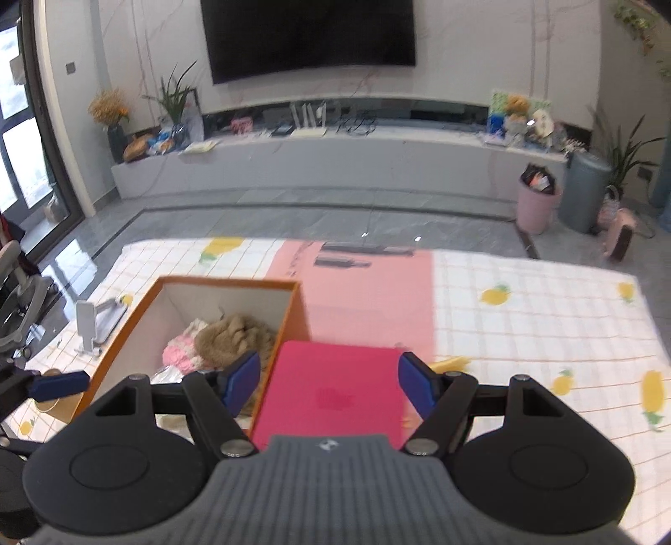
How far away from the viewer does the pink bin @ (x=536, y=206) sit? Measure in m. 1.2 m.
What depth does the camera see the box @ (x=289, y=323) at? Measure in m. 0.3 m.
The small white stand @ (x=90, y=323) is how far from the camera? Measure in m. 0.4 m.
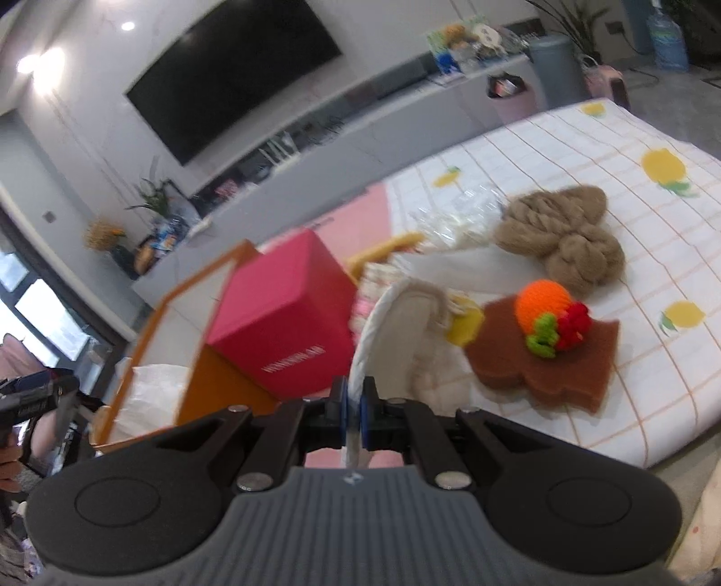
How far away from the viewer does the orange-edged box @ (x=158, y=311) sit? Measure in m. 0.5 m.
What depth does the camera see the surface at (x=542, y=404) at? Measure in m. 0.2 m.
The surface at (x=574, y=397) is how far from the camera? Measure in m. 0.2 m.
